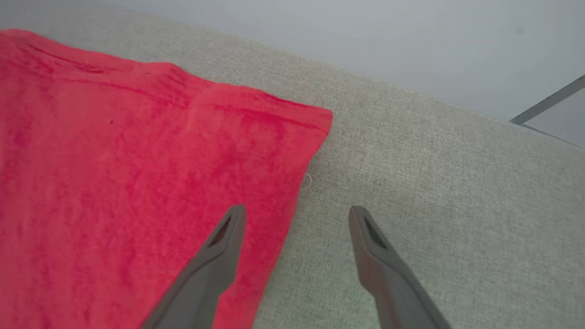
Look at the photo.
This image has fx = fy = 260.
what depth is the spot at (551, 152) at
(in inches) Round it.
7 inches
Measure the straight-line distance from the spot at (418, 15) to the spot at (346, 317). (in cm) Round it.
32 centimeters
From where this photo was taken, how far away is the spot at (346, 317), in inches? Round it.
5 inches
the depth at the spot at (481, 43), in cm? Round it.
30 centimeters
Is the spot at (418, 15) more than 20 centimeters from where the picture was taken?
Yes
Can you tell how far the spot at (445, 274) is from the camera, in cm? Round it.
13 centimeters
